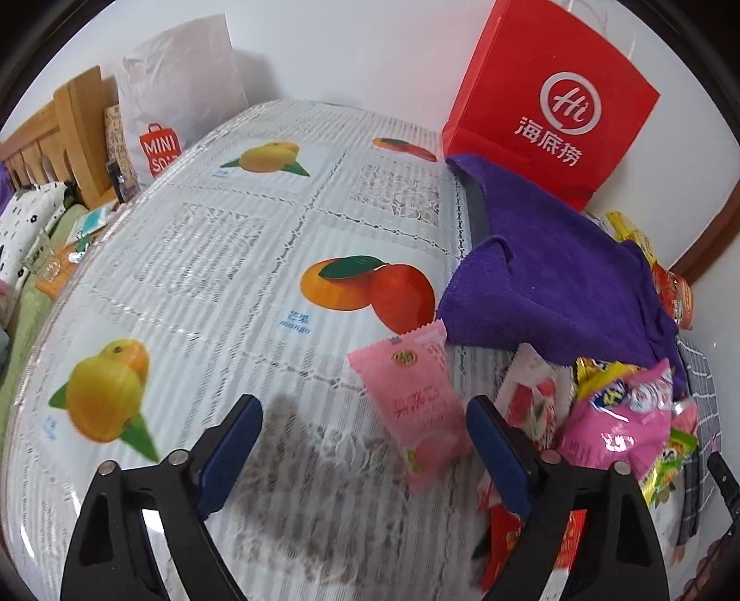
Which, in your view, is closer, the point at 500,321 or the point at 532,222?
the point at 500,321

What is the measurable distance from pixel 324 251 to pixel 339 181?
8.9 centimetres

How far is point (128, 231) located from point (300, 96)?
0.359 meters

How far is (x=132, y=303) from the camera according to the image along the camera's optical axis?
0.131 m

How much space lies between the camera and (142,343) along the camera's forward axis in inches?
4.79

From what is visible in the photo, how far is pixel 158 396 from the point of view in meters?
0.111

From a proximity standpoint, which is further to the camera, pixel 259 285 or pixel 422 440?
pixel 259 285

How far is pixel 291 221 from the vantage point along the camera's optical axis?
0.618 feet

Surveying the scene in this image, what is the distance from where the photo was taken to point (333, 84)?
0.326m

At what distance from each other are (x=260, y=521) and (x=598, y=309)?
326 mm

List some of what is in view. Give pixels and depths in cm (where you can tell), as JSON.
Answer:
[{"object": "pink snack packet", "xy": [416, 392], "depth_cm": 11.3}, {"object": "white shopping bag", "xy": [175, 92]}, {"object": "purple towel", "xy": [555, 277], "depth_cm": 22.1}, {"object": "fruit-print tablecloth", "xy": [221, 240], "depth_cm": 16.8}]

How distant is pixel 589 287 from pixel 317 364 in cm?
28.7

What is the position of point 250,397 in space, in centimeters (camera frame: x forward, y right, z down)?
(10.2, -4.4, 3.0)

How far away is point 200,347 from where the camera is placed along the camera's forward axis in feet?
0.426

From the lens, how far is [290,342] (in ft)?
0.469

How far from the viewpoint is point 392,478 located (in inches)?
4.61

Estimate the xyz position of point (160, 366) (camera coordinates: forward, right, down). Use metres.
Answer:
(0.119, -0.106, 0.024)

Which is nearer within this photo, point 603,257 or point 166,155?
point 603,257
